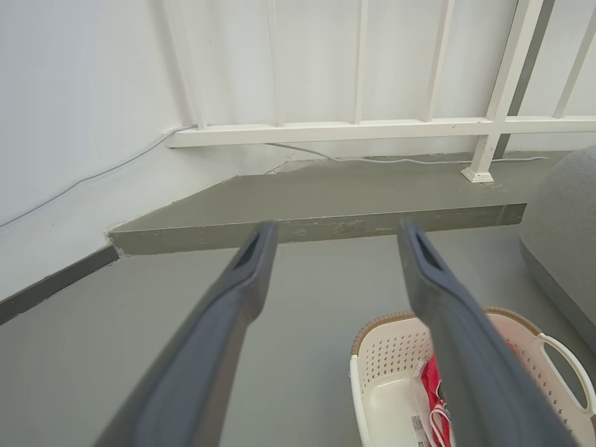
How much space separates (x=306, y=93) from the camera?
0.926 meters

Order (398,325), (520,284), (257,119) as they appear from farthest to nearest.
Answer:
1. (257,119)
2. (520,284)
3. (398,325)

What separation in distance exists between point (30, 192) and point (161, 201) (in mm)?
261

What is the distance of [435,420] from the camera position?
41.7 cm

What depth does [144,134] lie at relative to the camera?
69.5 cm

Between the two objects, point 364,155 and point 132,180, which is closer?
point 132,180

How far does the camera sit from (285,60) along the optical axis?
2.820ft

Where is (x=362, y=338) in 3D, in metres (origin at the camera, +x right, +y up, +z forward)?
(0.090, -0.159, 0.417)

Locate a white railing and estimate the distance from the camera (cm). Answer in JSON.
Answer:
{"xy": [364, 127], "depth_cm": 74.6}

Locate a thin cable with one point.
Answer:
[396, 161]

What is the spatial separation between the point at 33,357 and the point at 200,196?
0.474 meters

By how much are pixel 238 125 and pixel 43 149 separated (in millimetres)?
395

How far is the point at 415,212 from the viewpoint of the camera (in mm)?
755

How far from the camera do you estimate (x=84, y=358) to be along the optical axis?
57.6 cm

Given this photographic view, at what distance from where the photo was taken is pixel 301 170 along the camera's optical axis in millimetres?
959

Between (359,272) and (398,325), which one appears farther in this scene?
(359,272)

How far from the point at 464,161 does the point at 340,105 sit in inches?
17.66

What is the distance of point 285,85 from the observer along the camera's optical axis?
0.900 metres

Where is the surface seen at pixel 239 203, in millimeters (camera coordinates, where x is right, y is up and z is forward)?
(-151, 53, 816)
